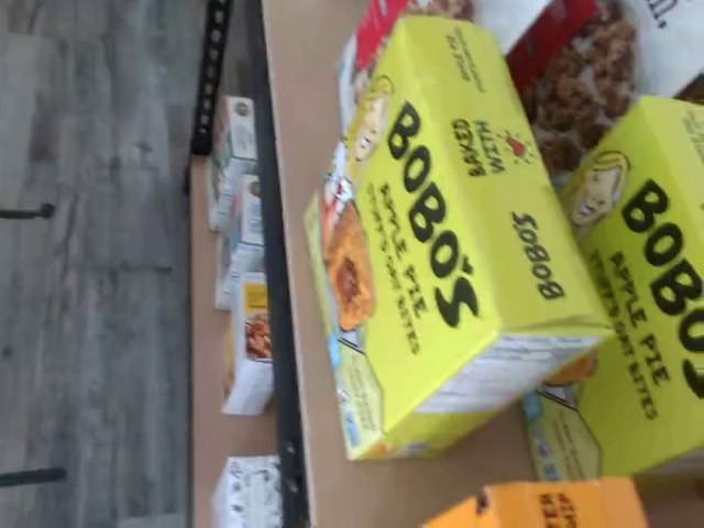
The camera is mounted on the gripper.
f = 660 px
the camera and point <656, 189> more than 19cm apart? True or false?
true
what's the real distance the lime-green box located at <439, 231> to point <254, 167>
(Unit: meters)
0.777m
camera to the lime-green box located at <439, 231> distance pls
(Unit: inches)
9.9in
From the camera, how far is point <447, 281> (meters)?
0.246m
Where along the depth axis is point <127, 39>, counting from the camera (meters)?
1.454m
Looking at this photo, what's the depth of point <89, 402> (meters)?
1.015m
